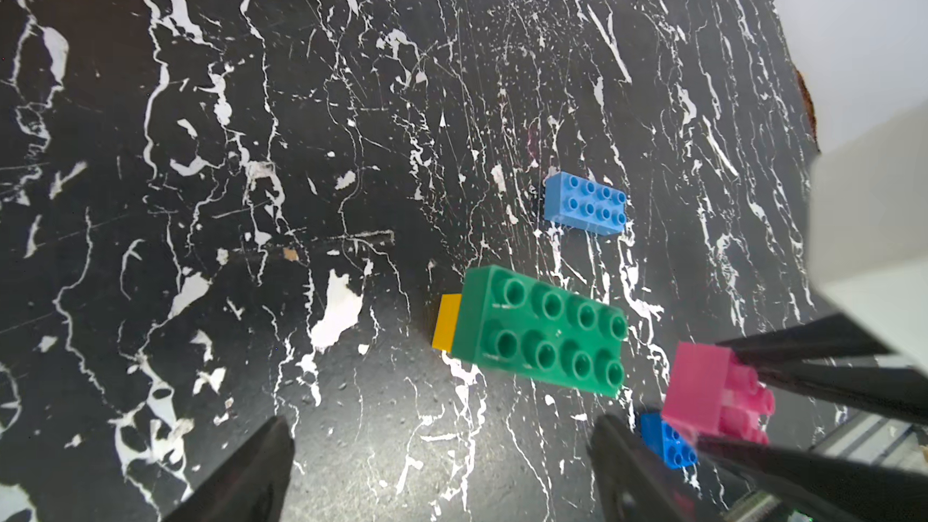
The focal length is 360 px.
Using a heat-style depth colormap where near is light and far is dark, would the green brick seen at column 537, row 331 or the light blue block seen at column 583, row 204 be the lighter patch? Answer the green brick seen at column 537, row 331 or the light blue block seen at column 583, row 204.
the green brick
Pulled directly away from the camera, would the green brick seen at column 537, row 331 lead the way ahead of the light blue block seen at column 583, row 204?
no
